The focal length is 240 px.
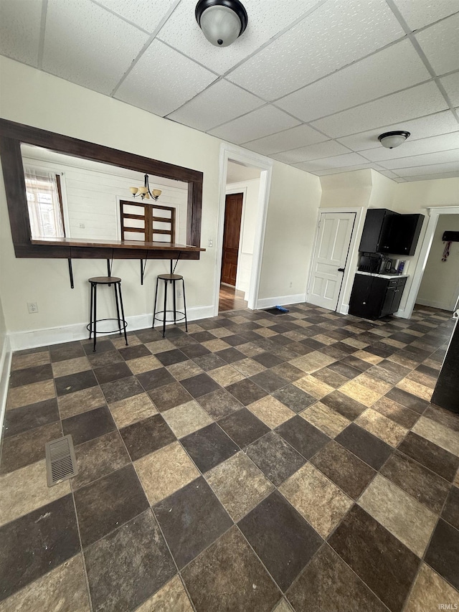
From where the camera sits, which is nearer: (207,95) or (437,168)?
(207,95)

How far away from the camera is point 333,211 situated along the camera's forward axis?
513 cm

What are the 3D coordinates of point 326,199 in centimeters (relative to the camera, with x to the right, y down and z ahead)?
(208, -227, 522)

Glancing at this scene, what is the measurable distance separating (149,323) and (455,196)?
18.9ft

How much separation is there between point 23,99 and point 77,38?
2.95 ft

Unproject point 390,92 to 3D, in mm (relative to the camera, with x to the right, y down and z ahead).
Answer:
(1432, -1894, 2170)

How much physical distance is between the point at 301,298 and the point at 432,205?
300 centimetres

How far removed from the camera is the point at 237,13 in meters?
1.47

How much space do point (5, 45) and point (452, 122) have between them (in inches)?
165

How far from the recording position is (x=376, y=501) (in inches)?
55.4

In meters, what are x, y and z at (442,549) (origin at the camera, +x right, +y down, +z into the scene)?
(1.05, 1.20, 1.20)

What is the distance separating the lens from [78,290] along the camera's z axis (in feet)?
9.61

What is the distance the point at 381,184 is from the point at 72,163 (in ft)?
20.7

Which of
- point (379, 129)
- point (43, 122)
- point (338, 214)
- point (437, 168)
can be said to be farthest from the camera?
point (338, 214)

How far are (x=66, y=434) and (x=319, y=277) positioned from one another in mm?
5258

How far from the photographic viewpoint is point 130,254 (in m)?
3.15

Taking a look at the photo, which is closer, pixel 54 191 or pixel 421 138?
pixel 421 138

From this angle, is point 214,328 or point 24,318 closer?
point 24,318

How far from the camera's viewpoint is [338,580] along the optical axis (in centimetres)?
106

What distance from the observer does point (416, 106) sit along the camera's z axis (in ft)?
7.66

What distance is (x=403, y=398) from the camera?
2.40 meters

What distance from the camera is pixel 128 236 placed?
6723mm

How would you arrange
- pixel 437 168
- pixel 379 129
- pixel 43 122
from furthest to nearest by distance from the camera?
pixel 437 168
pixel 379 129
pixel 43 122
